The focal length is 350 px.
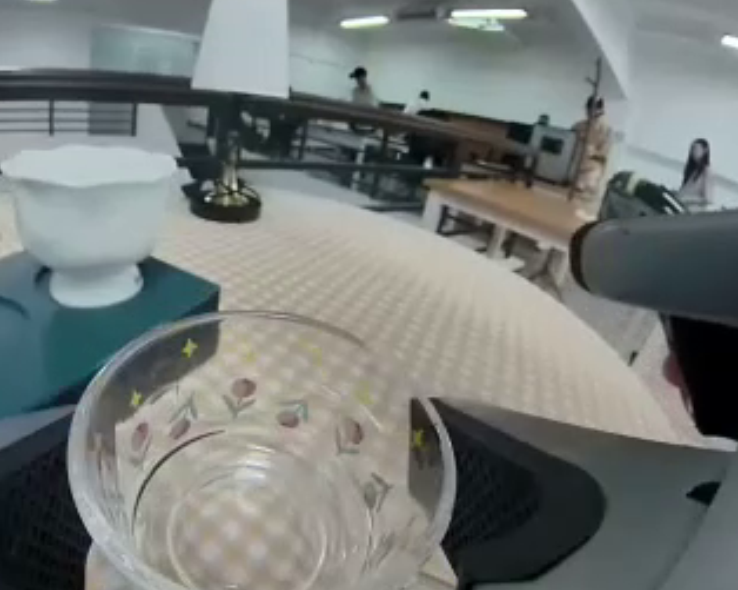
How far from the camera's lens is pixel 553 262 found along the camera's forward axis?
2.723m

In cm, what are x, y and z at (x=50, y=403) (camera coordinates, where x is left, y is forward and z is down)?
(13.0, 11.2, 5.4)

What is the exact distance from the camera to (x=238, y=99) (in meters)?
0.468

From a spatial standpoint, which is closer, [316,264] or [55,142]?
[316,264]

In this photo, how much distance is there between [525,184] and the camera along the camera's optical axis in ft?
9.131

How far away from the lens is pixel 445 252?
0.651 meters

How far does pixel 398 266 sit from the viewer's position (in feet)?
1.750

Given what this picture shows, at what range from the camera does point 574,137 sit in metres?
2.757

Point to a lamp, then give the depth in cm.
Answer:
(240, 90), 41.6 cm

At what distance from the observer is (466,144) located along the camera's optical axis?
1792 millimetres

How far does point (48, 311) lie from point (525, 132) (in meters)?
3.759

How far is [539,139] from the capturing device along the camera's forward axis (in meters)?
2.948

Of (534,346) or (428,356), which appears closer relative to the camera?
(428,356)

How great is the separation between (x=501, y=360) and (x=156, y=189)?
351mm

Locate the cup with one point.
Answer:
(257, 471)

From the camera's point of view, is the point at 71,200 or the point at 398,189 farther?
the point at 398,189

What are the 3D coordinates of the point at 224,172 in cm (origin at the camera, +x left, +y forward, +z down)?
(22.7, 51.6, -19.7)

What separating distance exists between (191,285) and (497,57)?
21.119 feet

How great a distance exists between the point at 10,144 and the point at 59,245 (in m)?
5.796
